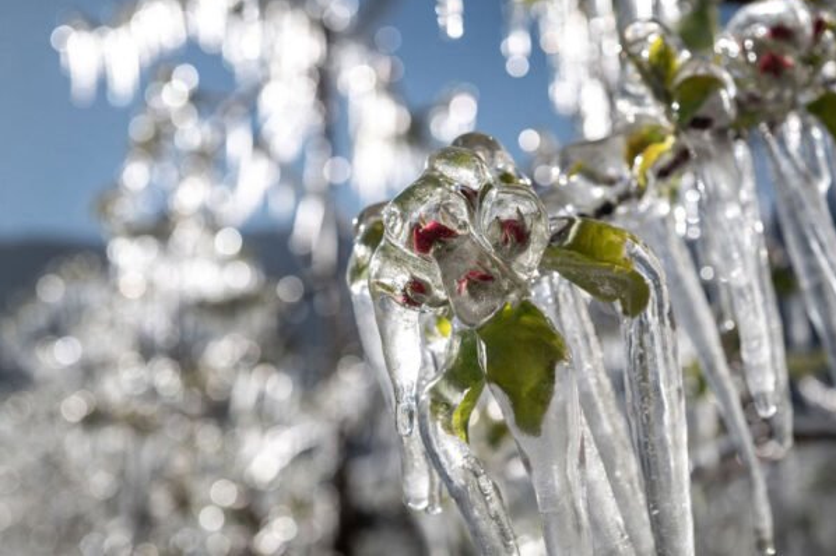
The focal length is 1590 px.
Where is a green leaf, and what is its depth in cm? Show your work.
Location: (523, 361)
Edges: (513, 305), (536, 433)
Apparent size = √((536 − 513)² + (433 − 305)²) = 130 px
True size ≈ 2.5 cm
Distance = focal length × true size / apparent size = 1590 × 2.5 / 130 = 30.6 cm
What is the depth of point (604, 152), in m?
0.361
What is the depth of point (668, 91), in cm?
37.3
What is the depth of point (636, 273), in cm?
31.3
